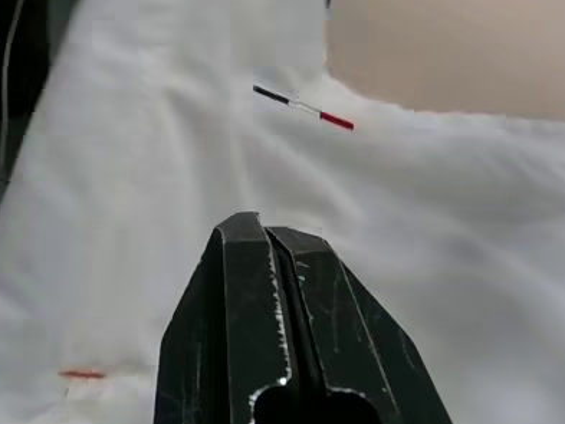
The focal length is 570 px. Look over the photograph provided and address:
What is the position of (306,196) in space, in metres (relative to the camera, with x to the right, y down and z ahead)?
(0.008, -0.006, 0.201)

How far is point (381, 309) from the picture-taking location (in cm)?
7.1

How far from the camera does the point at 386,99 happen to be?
251 mm

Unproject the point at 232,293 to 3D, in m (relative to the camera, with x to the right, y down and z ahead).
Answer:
(-0.006, 0.010, 0.068)

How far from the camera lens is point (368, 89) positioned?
0.253 m

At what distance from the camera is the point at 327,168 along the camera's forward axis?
0.211m

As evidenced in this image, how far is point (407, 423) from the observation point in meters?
0.059

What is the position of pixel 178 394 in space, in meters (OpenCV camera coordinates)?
(-0.011, 0.020, 0.062)

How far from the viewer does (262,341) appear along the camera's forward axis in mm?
63

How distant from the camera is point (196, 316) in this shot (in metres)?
0.070

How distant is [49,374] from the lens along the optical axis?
0.427 ft

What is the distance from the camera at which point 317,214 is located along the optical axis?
19.8cm
